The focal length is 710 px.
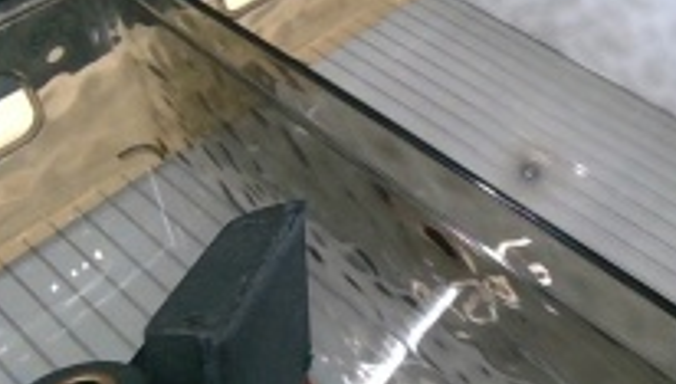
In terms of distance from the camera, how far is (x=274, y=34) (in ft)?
1.035

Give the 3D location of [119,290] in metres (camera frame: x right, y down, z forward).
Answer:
(-0.072, 0.033, 0.250)

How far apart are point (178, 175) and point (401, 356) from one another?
0.112 m

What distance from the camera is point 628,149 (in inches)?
11.36

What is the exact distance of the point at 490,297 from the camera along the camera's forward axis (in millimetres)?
186

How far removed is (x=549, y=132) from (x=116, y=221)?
0.574 feet

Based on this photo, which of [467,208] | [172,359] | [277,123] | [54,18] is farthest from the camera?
[54,18]

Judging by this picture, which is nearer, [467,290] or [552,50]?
[467,290]

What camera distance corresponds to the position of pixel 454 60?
12.83 inches

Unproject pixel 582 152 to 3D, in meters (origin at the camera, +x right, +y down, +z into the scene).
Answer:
(0.103, -0.017, 0.289)

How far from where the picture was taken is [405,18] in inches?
13.65

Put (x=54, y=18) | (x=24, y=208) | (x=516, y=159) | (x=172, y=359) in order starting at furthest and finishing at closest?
(x=516, y=159), (x=24, y=208), (x=54, y=18), (x=172, y=359)

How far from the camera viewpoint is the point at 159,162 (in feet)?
0.938

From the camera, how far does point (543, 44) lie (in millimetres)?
332

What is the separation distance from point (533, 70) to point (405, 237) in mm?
157

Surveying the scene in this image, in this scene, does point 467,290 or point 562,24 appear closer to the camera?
point 467,290

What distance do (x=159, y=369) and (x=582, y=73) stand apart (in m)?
0.287

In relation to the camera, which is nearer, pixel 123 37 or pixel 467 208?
pixel 467 208

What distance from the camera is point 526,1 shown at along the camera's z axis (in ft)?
1.073

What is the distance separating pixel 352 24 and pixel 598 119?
0.407 feet

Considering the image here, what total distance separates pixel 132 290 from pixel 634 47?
0.225m

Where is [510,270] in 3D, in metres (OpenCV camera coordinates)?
(0.043, 0.019, 0.172)

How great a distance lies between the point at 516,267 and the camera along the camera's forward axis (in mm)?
171
